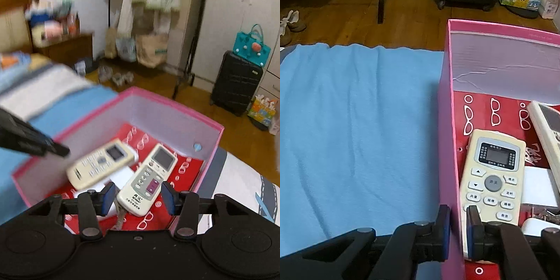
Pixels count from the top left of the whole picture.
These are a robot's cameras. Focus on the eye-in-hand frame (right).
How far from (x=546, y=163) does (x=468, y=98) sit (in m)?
0.116

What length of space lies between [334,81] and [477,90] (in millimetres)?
188

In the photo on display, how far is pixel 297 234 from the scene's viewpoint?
217 mm

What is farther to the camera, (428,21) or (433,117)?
(428,21)

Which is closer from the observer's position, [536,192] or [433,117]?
[536,192]

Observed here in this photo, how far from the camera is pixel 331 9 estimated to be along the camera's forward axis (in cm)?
125.6

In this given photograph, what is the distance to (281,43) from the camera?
104.0cm

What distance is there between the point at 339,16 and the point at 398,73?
1.105 m

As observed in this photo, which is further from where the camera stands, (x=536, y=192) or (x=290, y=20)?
(x=290, y=20)

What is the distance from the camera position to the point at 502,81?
0.305 m

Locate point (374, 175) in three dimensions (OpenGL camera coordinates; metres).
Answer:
(-0.046, -0.035, -0.258)

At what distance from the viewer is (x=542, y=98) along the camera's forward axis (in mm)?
317

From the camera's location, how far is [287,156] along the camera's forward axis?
26.4 centimetres

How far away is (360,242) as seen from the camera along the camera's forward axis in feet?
0.274

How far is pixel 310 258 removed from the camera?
0.229ft

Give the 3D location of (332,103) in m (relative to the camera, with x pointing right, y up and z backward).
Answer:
(-0.109, 0.045, -0.310)

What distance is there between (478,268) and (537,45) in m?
0.241
